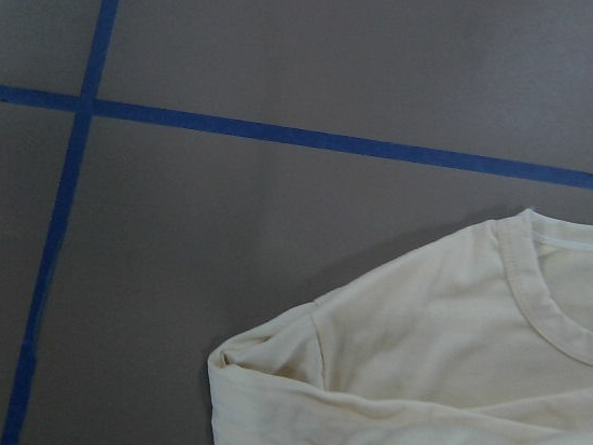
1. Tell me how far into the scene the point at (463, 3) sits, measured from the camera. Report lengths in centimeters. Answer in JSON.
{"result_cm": 31.0}
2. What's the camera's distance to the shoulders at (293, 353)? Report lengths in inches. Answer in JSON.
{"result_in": 10.4}
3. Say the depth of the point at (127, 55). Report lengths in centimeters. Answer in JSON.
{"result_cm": 30.4}
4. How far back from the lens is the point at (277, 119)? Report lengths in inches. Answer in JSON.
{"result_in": 11.7}
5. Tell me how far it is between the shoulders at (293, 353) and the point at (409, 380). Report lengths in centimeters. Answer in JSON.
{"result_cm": 6.5}
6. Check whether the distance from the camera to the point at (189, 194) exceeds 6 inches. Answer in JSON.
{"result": true}
